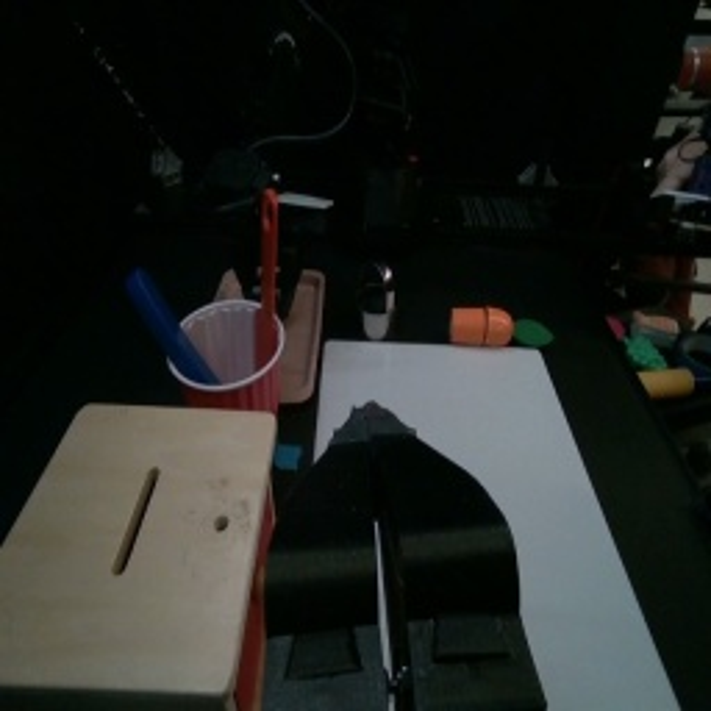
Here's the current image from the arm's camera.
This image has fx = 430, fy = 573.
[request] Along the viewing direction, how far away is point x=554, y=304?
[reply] Maybe 56.3 cm.
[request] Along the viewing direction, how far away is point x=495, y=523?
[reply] Maybe 7.8 cm.
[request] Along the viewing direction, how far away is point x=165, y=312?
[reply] Maybe 32.6 cm.
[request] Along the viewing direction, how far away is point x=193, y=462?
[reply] Maybe 27.2 cm.
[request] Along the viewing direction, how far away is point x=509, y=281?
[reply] Maybe 59.4 cm.
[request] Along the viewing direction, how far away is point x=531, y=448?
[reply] Maybe 41.4 cm.
